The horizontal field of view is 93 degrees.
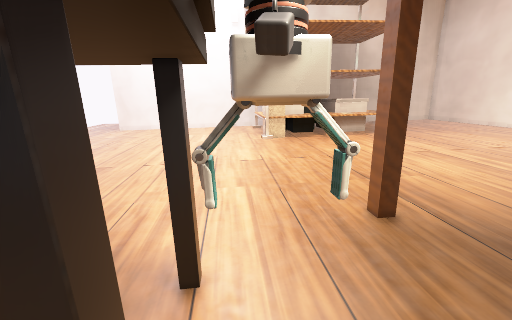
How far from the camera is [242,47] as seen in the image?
221mm

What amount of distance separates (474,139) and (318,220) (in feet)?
6.577

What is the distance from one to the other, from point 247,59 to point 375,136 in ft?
2.050

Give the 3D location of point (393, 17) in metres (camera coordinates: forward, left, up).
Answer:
(0.626, -0.355, 0.367)

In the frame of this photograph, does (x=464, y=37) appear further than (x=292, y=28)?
Yes

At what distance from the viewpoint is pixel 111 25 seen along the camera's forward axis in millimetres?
210

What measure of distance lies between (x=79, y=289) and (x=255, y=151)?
160.0 centimetres

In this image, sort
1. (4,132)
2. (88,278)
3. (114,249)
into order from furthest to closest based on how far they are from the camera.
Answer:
(114,249), (88,278), (4,132)

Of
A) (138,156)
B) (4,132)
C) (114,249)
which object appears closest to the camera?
(4,132)

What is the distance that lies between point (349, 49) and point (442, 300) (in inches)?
131.68

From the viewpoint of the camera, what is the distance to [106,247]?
0.460 ft

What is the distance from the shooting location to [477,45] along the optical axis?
9.187ft

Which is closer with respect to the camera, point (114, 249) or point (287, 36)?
point (287, 36)

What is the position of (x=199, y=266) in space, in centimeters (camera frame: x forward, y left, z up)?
(49.4, 11.5, -21.7)

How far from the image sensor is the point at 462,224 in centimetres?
69.7

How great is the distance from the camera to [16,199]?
0.312ft

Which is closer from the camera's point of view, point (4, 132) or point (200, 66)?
point (4, 132)

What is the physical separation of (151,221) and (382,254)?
65.3cm

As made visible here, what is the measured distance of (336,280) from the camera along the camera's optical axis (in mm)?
497

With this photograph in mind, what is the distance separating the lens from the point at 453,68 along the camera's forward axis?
311.0cm

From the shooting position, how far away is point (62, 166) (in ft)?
0.351

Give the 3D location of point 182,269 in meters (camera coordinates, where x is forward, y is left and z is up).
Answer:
(0.472, 0.143, -0.213)

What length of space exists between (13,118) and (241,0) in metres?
3.390
